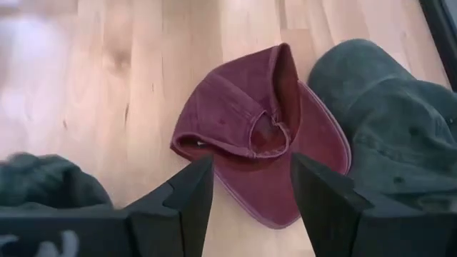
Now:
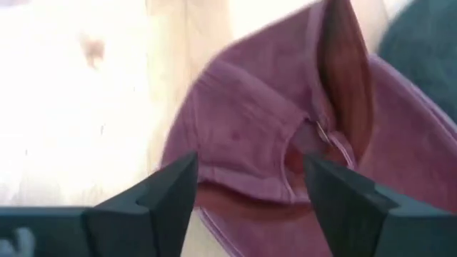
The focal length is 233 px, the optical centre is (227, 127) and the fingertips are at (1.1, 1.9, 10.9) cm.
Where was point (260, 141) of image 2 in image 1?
[237, 125]
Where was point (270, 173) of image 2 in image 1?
[242, 144]
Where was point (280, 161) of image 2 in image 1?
[248, 137]
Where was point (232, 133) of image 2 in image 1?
[219, 119]
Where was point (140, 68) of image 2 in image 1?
[157, 73]
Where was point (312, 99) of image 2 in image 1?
[268, 102]
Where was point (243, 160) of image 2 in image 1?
[225, 135]
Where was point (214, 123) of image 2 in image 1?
[208, 113]
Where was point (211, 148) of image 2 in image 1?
[206, 127]
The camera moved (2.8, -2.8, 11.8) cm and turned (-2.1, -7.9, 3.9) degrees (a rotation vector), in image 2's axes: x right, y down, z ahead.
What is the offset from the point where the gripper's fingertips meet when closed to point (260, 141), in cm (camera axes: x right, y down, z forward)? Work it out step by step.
In image 1: (237, 125)
Lens distortion: small
With the camera's turn undone = (237, 125) rotated by (2.1, 7.9, -3.9) degrees = (269, 115)
Disparity in y = 115 - 141 = -26 px
Pixels from centre = 115 - 127 = -12 px
Depth = (focal length * move down - pixels from centre * move ahead) / disparity = (233 * (-2.8) - (-12) * 11.8) / (-26) = (-652.4 - (-141.6)) / (-26) = -510.8 / (-26) = 19.6 cm
Right of the camera = (x - centre x) * depth / focal length = (260 - 227) * 19.6 / 233 = 2.8 cm
Down from the camera = (y - centre y) * depth / focal length = (141 - 127) * 19.6 / 233 = 1.2 cm
From the fingertips = (right, down, depth) - fingertips = (2.8, 1.2, 19.6) - (1.1, 1.9, 10.9) = (1.7, -0.7, 8.7) cm
Would the fingertips close on that exact spot? no
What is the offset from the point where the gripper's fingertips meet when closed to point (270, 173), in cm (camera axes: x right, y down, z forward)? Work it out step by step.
In image 1: (242, 144)
Lens distortion: small
With the camera's turn undone = (242, 144) rotated by (2.1, 7.9, -3.9) degrees = (276, 133)
Disparity in y = 133 - 173 = -40 px
Pixels from centre = 133 - 127 = 6 px
Depth = (focal length * move down - pixels from centre * move ahead) / disparity = (233 * (-2.8) - 6 * 11.8) / (-40) = (-652.4 - 70.8) / (-40) = -723.2 / (-40) = 18.1 cm
Right of the camera = (x - centre x) * depth / focal length = (270 - 227) * 18.1 / 233 = 3.3 cm
Down from the camera = (y - centre y) * depth / focal length = (173 - 127) * 18.1 / 233 = 3.6 cm
From the fingertips = (right, down, depth) - fingertips = (3.3, 3.6, 18.1) - (1.1, 1.9, 10.9) = (2.2, 1.7, 7.2) cm
Would the fingertips close on that exact spot? no
